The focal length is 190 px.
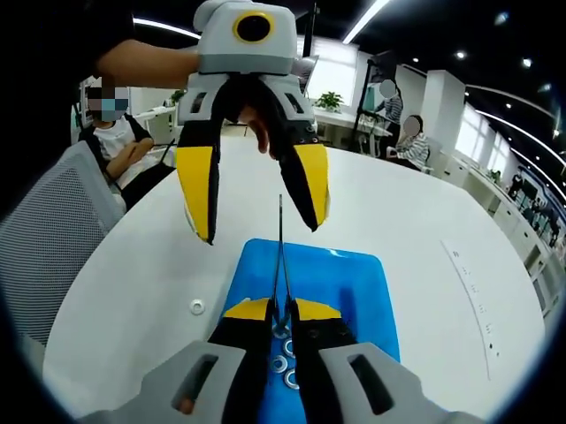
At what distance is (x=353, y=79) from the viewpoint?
299.9 centimetres

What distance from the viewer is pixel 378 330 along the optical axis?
0.110m

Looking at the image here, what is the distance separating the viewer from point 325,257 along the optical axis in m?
0.158

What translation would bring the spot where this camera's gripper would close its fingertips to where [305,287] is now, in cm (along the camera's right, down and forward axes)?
(1.7, 1.1, 5.2)

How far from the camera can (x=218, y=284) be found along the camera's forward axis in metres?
0.173

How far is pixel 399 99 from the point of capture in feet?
4.750

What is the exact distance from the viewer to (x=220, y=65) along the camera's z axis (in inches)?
3.93

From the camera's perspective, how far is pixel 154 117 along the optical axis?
1.890 metres

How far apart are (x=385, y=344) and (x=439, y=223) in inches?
14.62

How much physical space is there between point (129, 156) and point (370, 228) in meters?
0.949

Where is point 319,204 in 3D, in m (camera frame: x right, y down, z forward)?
(0.018, -0.006, 0.097)

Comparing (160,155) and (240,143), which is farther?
(160,155)

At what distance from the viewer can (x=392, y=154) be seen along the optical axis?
1.850 m

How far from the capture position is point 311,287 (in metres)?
0.178

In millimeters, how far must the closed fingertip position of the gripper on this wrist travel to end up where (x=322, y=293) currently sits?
62

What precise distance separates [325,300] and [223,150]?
0.470 metres

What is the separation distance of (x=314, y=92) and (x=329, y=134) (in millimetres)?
1288

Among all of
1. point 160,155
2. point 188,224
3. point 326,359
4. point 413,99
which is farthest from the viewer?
point 413,99

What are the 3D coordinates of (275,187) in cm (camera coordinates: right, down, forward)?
(-1.7, -5.2, 34.3)

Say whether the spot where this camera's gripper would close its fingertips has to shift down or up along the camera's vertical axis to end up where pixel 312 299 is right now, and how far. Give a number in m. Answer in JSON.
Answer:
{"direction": "down", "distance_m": 0.020}

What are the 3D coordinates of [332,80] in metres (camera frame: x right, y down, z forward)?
(1.002, -2.847, 3.097)

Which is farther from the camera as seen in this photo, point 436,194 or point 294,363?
point 436,194

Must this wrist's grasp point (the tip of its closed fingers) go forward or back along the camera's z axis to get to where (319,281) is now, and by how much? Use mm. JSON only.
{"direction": "forward", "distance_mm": 50}

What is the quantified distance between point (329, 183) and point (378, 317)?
30.6 cm

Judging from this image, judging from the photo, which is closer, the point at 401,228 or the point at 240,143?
the point at 401,228

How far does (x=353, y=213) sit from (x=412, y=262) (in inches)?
5.19

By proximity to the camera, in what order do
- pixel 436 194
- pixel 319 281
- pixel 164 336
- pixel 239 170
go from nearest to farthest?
pixel 164 336, pixel 319 281, pixel 239 170, pixel 436 194
